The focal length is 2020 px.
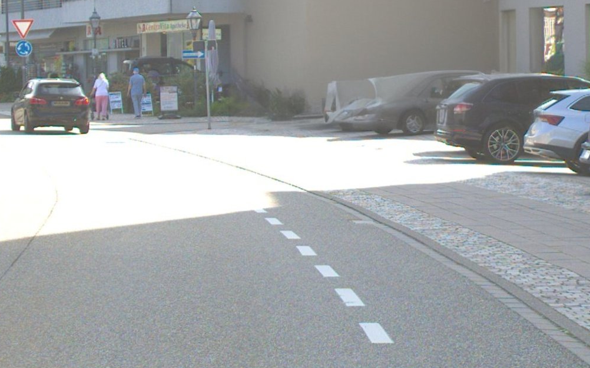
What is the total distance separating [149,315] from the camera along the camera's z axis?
13492 millimetres

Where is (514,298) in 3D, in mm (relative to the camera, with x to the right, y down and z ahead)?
(1603, 838, 14748)

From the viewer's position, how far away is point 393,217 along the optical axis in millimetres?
23912

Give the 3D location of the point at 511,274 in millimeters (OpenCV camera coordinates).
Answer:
(1782, 738, 16557)

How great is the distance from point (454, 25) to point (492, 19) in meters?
2.55

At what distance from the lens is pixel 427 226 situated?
22031 mm

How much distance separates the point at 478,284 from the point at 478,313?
6.32 ft

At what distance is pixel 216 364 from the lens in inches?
437

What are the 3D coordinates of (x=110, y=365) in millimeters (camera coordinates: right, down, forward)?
(-1003, 987, 11087)

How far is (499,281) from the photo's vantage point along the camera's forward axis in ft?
52.6

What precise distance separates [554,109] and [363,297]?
63.2 feet

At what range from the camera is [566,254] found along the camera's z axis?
18301 millimetres

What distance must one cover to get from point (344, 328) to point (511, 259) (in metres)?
5.29

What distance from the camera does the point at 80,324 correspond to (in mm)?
12999

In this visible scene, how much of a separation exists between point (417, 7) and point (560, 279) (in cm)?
6245

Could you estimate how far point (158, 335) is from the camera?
12.4m

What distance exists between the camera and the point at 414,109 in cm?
4922
